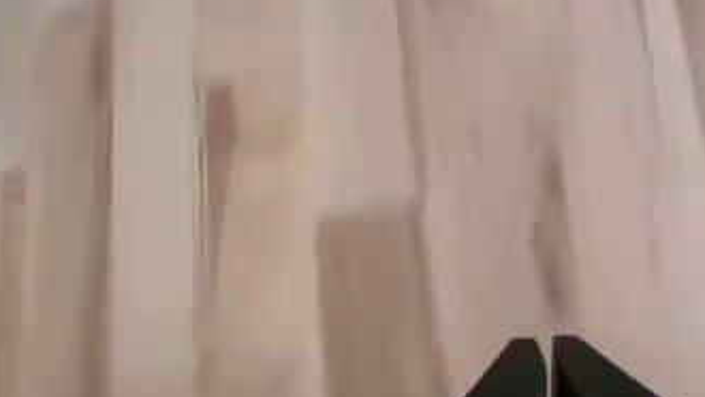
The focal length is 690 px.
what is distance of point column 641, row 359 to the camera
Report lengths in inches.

Around 7.5 in.

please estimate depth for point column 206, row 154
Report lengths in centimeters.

Around 27.9 cm.

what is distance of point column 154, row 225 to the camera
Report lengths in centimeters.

Around 28.2 cm.

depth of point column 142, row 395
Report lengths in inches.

Around 10.4 in.

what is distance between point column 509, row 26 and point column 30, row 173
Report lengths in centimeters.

Around 20.8 cm.

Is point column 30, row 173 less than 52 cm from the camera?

Yes.

